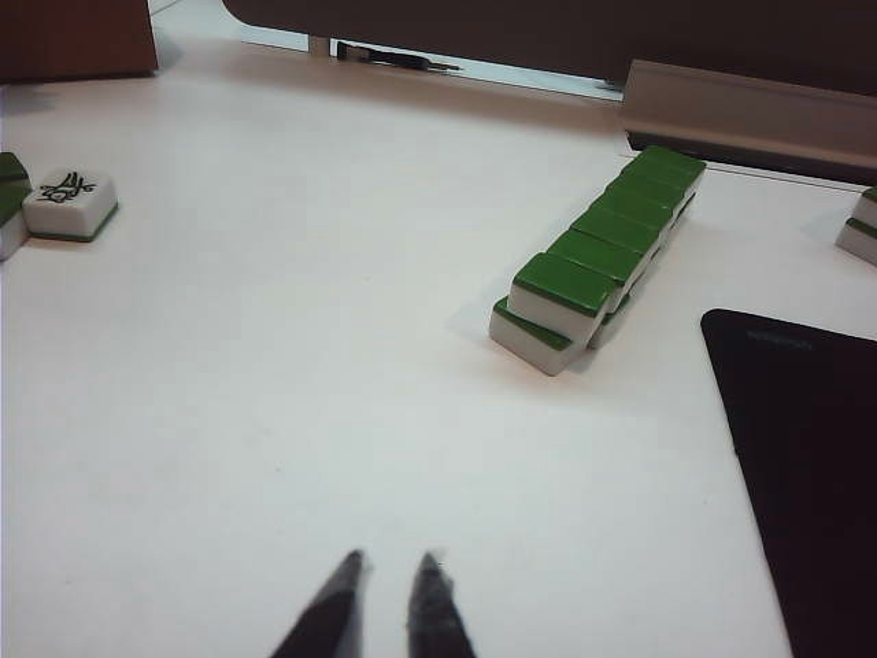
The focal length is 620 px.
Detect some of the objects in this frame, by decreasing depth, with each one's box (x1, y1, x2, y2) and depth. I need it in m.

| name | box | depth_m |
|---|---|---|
| black pen | [337, 41, 460, 71] | 0.667 |
| brown box | [0, 0, 158, 84] | 0.493 |

